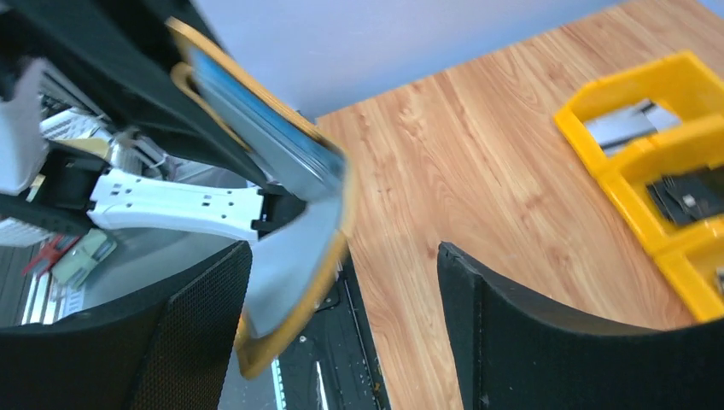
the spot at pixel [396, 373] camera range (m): 0.467
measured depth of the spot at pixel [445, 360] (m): 0.461
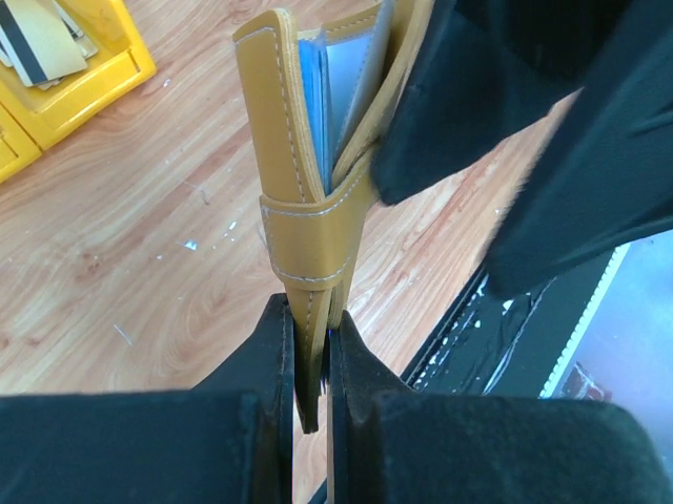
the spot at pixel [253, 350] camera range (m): 0.101
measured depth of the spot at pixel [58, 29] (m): 0.388
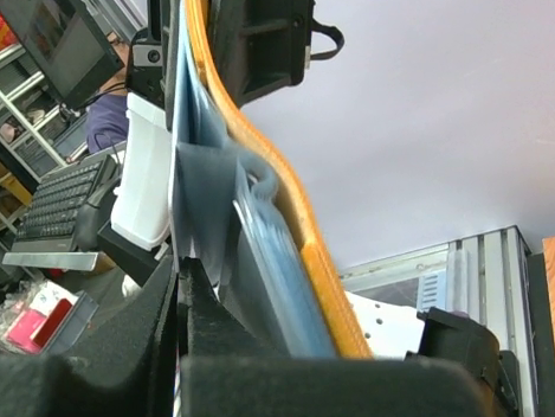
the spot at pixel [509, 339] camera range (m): 0.608
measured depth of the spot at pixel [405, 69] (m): 0.640
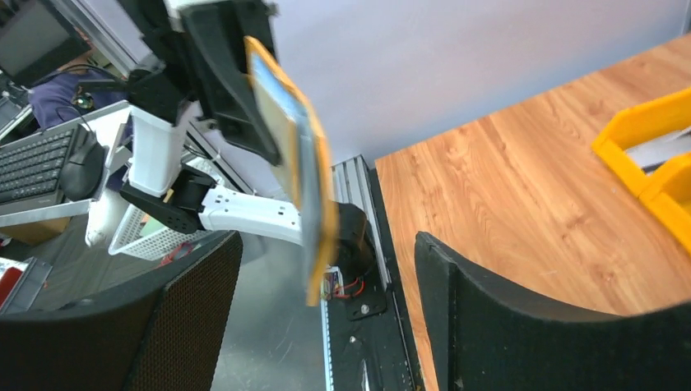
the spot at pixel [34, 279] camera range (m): 2.871
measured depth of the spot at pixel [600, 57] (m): 0.731
